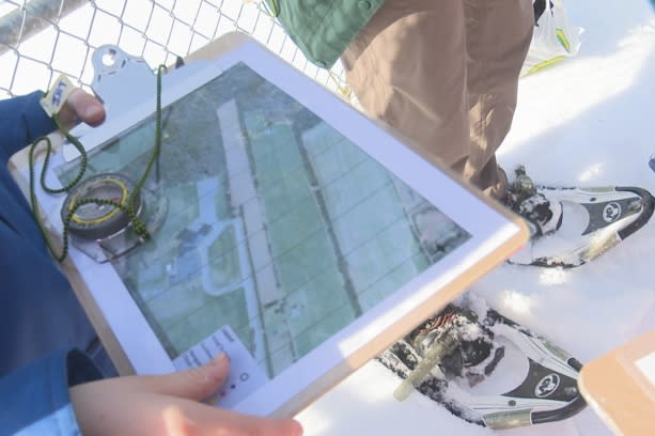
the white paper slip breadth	4.9 cm
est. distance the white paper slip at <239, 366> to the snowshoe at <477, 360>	59.7 cm
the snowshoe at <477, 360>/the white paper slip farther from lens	the snowshoe
